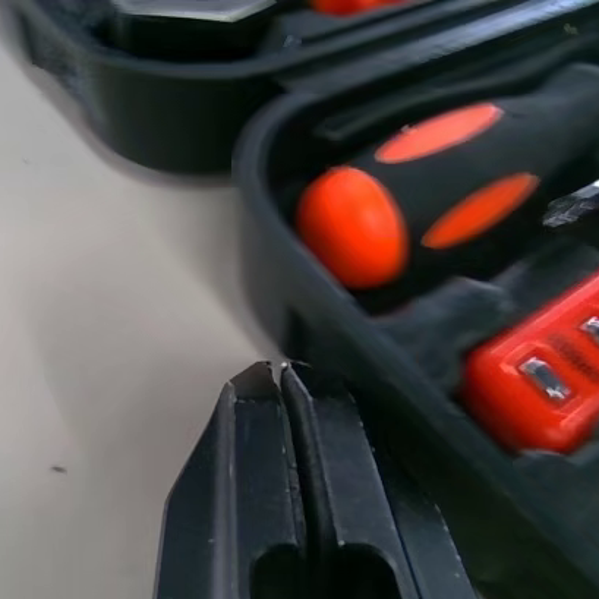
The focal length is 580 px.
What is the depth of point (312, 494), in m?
0.063
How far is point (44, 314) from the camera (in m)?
0.112
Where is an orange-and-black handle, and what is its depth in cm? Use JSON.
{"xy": [396, 213], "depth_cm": 10.5}
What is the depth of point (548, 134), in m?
0.118
